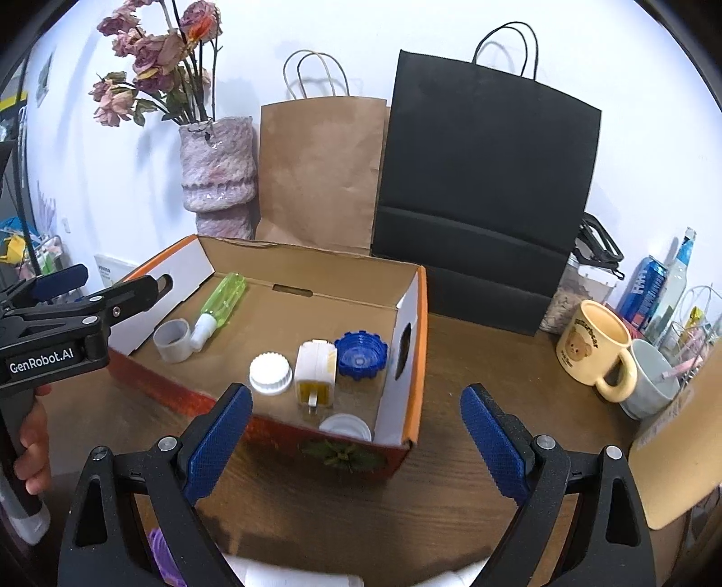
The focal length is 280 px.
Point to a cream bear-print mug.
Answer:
(596,350)

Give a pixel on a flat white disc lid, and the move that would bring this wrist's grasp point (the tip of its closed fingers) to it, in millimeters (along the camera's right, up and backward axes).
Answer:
(345, 427), offset (-10, -59, -74)

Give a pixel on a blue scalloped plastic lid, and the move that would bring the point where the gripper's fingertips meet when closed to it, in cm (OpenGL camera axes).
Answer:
(362, 355), offset (0.3, -0.9, -12.8)

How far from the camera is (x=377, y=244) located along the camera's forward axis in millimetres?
332

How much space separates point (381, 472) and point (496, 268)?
0.26 meters

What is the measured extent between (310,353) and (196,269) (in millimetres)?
240

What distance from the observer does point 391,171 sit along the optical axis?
282 millimetres

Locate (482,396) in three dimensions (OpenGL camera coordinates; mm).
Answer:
(48, -34, -94)

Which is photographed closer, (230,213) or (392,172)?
(392,172)

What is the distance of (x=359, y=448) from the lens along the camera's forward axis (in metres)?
0.14

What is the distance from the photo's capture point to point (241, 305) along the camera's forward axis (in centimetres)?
33.1

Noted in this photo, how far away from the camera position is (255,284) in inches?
14.50

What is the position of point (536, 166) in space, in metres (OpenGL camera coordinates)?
(0.194, 0.152, -0.227)

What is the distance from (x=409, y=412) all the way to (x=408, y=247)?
0.21 m

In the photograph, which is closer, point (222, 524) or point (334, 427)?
point (222, 524)

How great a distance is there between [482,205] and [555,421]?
24.9 centimetres

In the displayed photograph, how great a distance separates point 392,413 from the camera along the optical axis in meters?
0.19

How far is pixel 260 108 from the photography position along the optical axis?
358mm

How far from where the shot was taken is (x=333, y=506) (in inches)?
6.20

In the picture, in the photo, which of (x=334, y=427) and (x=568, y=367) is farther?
(x=568, y=367)
